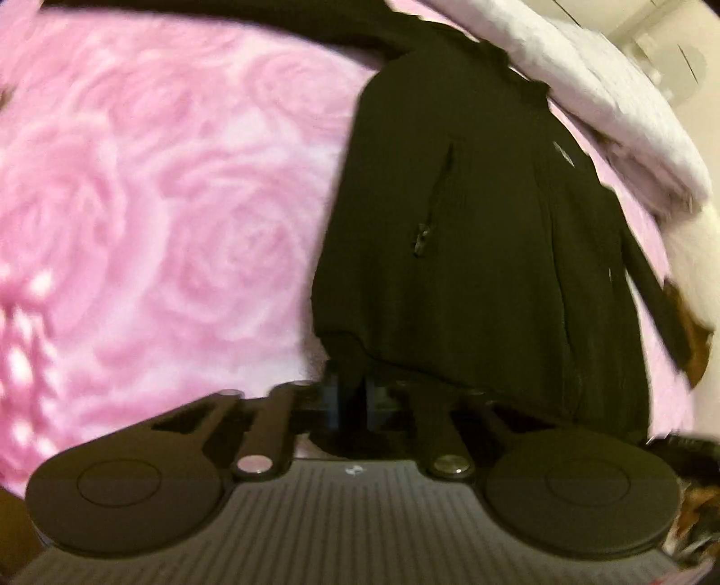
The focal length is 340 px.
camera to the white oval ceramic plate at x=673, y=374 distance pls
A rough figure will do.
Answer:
not in the image
Where in the image can you see the pink rose-print bedspread?
Answer:
x=158, y=203
Where in the image do you see a black zip-up jacket, and how far from the camera (in metres)?
Answer:
x=473, y=234, 0.24 m
Point to the rolled white quilt.
Answer:
x=608, y=90
